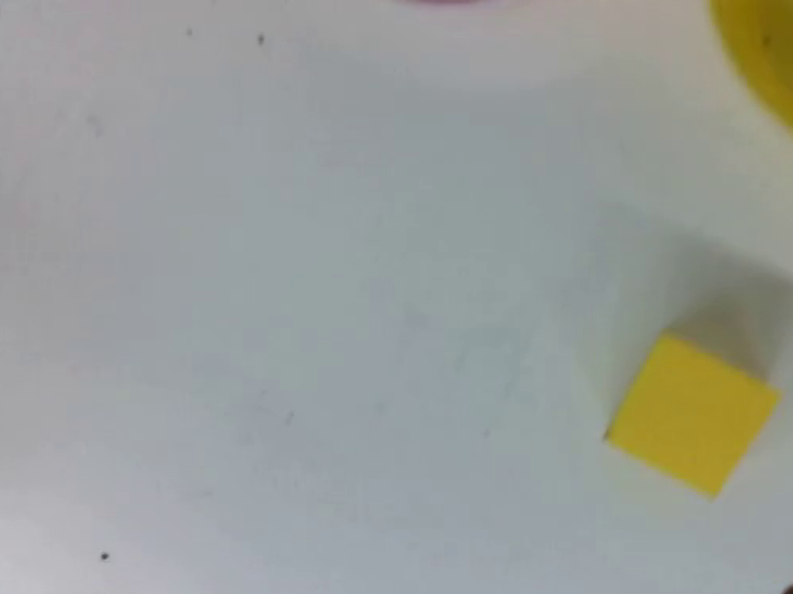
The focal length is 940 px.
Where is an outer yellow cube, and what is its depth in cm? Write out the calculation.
Pixel: (692, 413)
Opposite edges: (634, 384), (748, 445)
Span in the image = sqrt((748 - 634)^2 + (445 - 384)^2) = 129 px
Physical span: about 3.4 cm
Distance from the camera = focal length * physical span / span in the image = 940 * 3.4 / 129 = 24.8 cm
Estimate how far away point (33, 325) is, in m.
0.326
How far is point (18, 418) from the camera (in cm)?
33.1
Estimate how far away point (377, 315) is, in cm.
30.6
